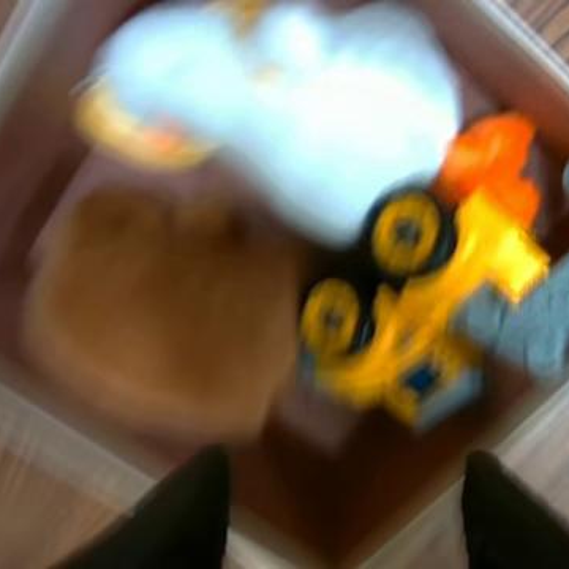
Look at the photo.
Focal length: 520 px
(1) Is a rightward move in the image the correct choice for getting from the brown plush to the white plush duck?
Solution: yes
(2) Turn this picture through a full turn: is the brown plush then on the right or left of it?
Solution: left
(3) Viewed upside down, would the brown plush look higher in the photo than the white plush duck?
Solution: yes
